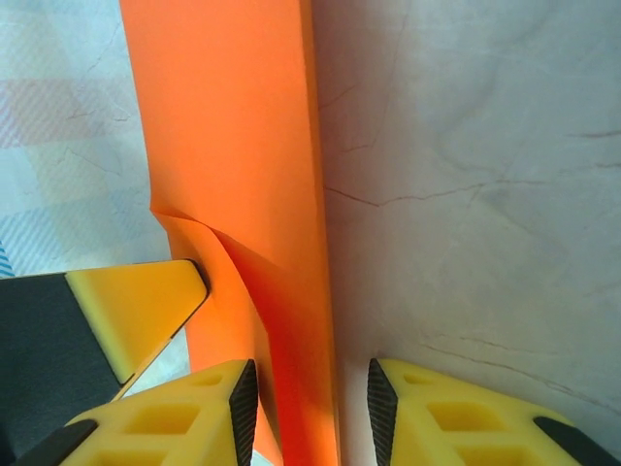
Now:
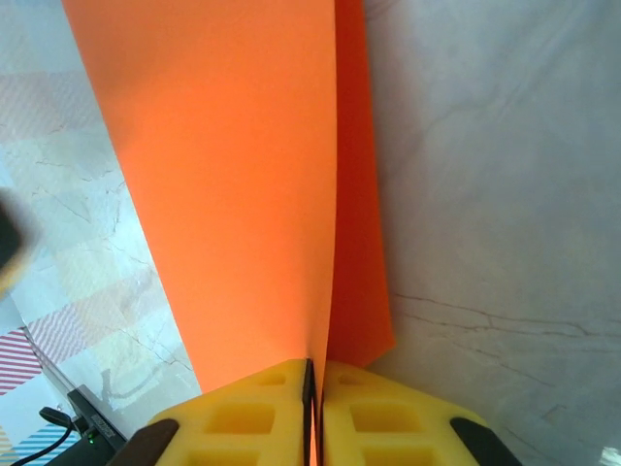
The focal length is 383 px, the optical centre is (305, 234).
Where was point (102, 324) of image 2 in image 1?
hidden
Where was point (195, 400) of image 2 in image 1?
on the gripper
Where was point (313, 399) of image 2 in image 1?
on the gripper
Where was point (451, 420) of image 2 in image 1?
on the gripper
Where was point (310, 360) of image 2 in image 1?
on the gripper
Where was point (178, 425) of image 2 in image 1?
on the gripper
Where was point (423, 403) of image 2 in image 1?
on the gripper
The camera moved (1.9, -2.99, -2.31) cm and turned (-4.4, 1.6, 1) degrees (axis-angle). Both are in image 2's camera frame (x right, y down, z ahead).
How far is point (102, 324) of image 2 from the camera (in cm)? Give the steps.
Same point in image 1: hidden, so can't triangulate
Estimated depth: about 23.7 cm
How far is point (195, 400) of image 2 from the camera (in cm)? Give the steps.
Same point in image 1: it moves with the camera, so can't triangulate
Estimated depth: about 6.9 cm
